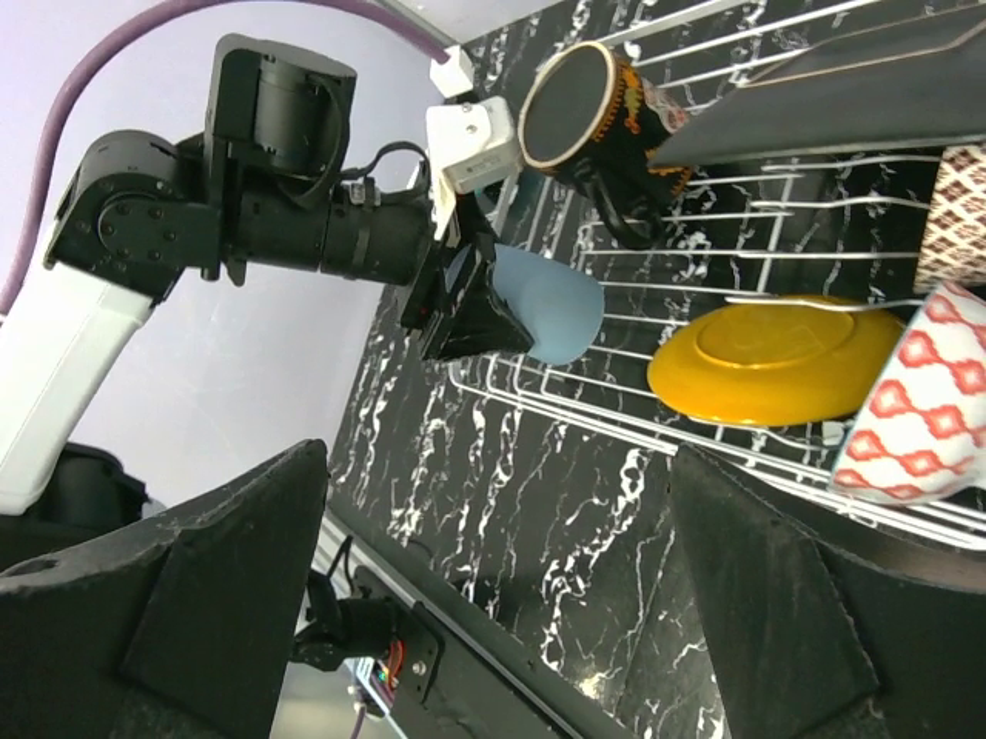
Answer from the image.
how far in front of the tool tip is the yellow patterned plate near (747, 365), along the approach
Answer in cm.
14 cm

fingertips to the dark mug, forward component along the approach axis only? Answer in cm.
34 cm

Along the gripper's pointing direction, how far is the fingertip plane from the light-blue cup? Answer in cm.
24 cm

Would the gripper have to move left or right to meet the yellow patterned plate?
right

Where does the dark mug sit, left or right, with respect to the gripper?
right

